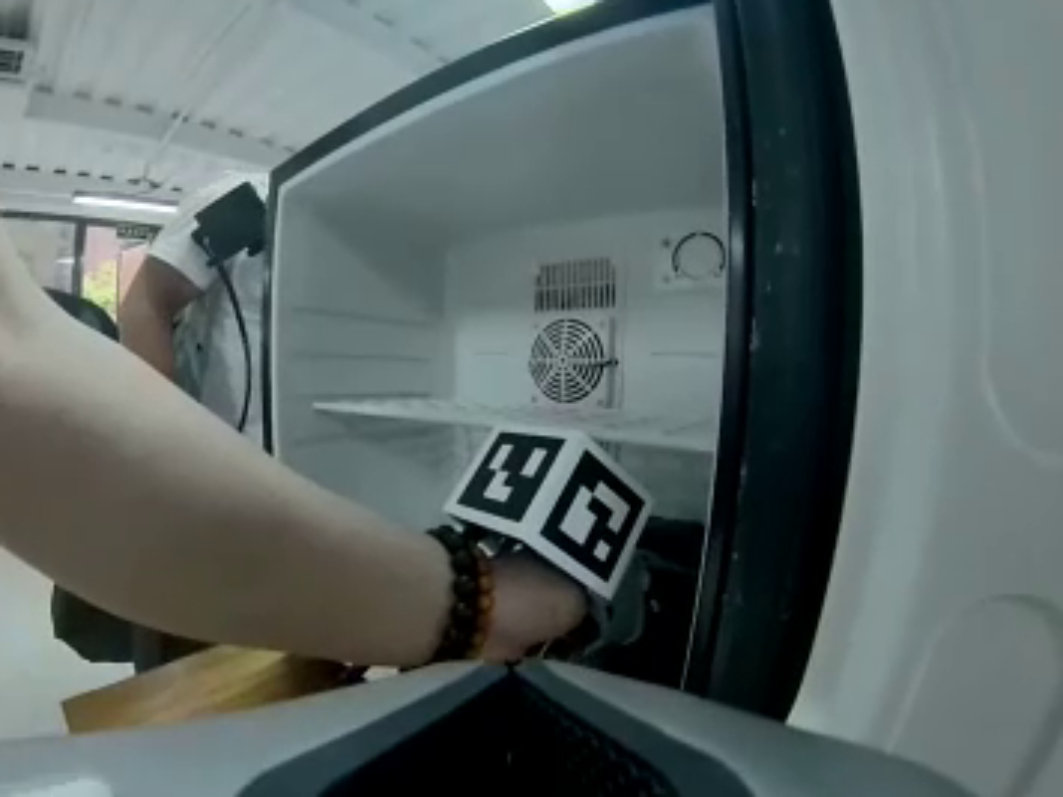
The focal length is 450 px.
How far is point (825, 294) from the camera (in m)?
0.093
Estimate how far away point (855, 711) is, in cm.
8.7
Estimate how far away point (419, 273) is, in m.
0.485
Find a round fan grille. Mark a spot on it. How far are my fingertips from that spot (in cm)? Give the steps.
Where the fingertips would meet: pixel (486, 653), depth ≈ 10.7 cm
Round fan grille: pixel (571, 356), depth ≈ 41.7 cm
Forward = object depth − fingertip depth = 41.7 − 10.7 = 31.0 cm
Right of the fingertips ≈ 6.1 cm
Down from the fingertips ≈ -13.3 cm
Distance = √(forward² + right² + down²) = √(31.0² + 6.1² + (-13.3)²) = 34.3 cm
